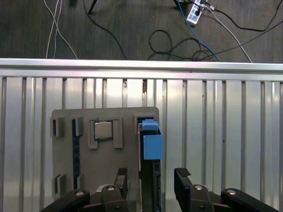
which is nearer, the disk at [151, 143] or the spot at [161, 11]
the disk at [151, 143]
camera to the spot at [219, 56] longer than camera to the spot at [98, 138]? Yes or no?
yes
The spot at [260, 196] vs the spot at [154, 32], which is nearer the lens?
the spot at [260, 196]
What distance separates the spot at [15, 6] from the camera?
approximately 47.2 in
Where along the depth axis is the spot at [179, 148], counting from the camera?
approximately 13.7 in
Please give distance of the disk at [151, 143] from the spot at [15, 6].
approximately 60.1 in
